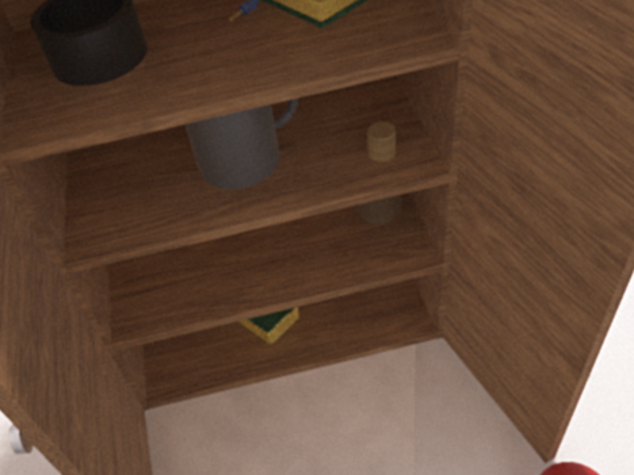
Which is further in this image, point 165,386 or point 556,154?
point 165,386

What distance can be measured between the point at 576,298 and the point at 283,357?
0.420 m

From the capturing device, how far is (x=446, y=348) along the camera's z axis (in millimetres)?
890

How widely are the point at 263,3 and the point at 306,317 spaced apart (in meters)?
0.436

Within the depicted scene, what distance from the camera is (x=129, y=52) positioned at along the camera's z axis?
0.593 meters

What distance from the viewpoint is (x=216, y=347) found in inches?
35.76

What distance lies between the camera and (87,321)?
700 millimetres

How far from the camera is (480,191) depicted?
65.4 cm

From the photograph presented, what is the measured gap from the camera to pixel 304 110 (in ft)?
2.538

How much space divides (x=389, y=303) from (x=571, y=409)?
0.307 m

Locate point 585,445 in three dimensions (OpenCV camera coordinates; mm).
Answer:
(314, 244, 785)

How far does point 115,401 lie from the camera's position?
724 millimetres

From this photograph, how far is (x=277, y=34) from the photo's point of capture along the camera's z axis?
2.026 feet

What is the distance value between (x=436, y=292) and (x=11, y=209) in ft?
1.677

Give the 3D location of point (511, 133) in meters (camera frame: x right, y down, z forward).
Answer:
(0.162, -0.087, 0.569)

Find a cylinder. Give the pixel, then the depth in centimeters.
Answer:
(381, 141), 68.0 centimeters
